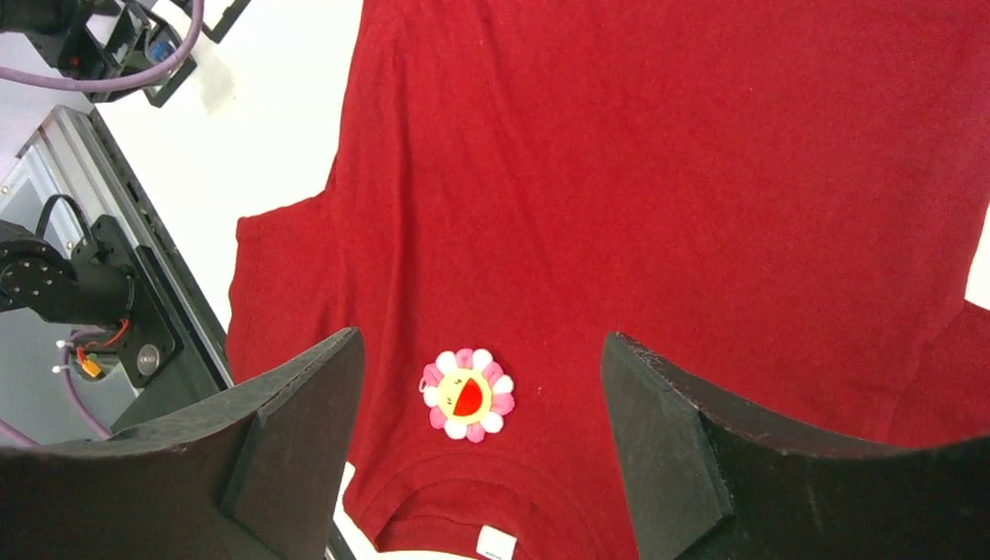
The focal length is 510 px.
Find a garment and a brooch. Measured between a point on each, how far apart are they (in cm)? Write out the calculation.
Garment: at (701, 175), depth ~ 35.0 cm
Brooch: at (468, 394), depth ~ 37.1 cm
Difference in the image plane ~ 22.5 cm
Depth difference = 37.1 - 35.0 = 2.1 cm
Straight-line distance = sqrt(difference in the image plane**2 + depth difference**2) = sqrt(22.5**2 + 2.1**2) = 22.6 cm
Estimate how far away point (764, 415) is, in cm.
8.5
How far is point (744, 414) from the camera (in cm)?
8.5
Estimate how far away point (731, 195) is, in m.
0.341
